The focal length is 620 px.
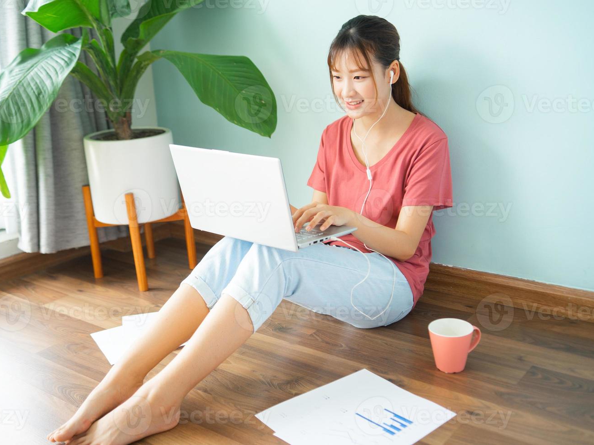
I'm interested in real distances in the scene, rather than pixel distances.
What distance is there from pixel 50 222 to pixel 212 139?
676 millimetres

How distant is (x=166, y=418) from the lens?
4.25 feet

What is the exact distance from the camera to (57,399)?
1.47 m

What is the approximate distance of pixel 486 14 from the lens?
1682mm

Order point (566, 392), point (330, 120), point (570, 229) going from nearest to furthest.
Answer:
point (566, 392), point (570, 229), point (330, 120)

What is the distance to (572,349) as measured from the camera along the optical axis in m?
1.60

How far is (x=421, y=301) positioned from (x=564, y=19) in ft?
2.88

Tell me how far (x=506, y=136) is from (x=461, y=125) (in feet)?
0.43

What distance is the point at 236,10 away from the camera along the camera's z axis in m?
2.19

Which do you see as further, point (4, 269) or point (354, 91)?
point (4, 269)

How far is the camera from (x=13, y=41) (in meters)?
2.07

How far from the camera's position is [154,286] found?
2.15m

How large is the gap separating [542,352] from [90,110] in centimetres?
176

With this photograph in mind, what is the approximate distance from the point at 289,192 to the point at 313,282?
2.58 ft

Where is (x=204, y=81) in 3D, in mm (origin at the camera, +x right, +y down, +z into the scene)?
(-302, -461, 2020)

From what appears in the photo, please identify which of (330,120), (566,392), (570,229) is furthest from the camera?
(330,120)

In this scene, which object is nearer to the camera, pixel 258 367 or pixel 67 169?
pixel 258 367

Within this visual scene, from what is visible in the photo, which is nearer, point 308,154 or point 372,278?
point 372,278

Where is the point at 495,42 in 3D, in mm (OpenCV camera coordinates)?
(536, -485, 1688)

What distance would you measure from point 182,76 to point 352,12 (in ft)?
2.73

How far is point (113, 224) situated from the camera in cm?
214

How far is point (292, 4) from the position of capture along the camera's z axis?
2.03m

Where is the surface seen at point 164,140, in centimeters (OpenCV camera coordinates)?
(-46, -28, 213)
